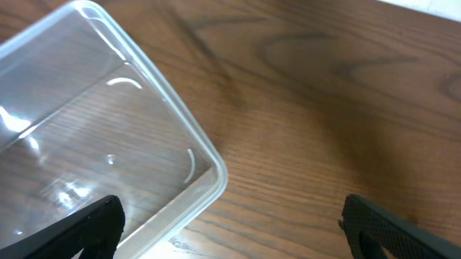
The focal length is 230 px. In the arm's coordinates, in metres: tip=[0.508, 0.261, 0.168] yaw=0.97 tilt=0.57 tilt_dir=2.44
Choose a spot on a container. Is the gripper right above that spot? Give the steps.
Container: pixel (103, 137)
Going straight down, the gripper lands at: (219, 180)
Offset right in the image ≈ -0.132 m
Offset up in the image ≈ 0.049 m
Image right, in the arm's axes = (cos(yaw), sin(yaw)) = (cos(0.97), sin(0.97)) = (0.565, 0.825)
Image up, in the arm's axes = (-sin(yaw), cos(yaw)) = (-0.825, 0.565)
Move = offset right × image right + offset up × image up = -0.132 × (0.565, 0.825) + 0.049 × (-0.825, 0.565) = (-0.115, -0.081) m
New position = tip + move = (0.508, 0.261) + (-0.115, -0.081) = (0.393, 0.180) m
Length of the move = √((-0.115)² + (-0.081)²) = 0.141 m
Lined up (within 0.02 m)? 0.141 ≥ 0.02, so no
